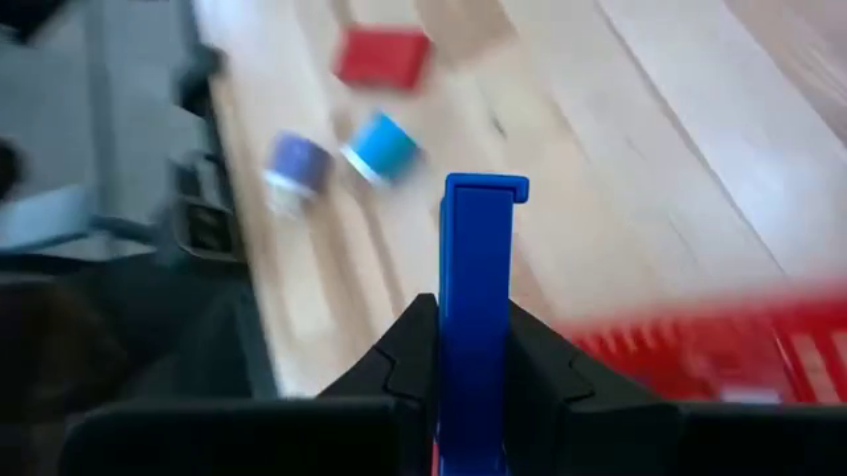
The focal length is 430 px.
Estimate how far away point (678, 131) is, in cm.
20.6
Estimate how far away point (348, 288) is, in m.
0.273
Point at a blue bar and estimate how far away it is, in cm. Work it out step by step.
Pixel: (477, 304)
Edges: (439, 322), (507, 327)
Span in the image = √((507 − 439)² + (327 − 322)²) = 68 px
True span ≈ 1.3 cm
Distance = focal length × true span ÷ span in the image = 430 × 1.3 ÷ 68 = 8.2 cm
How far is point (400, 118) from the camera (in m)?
0.280
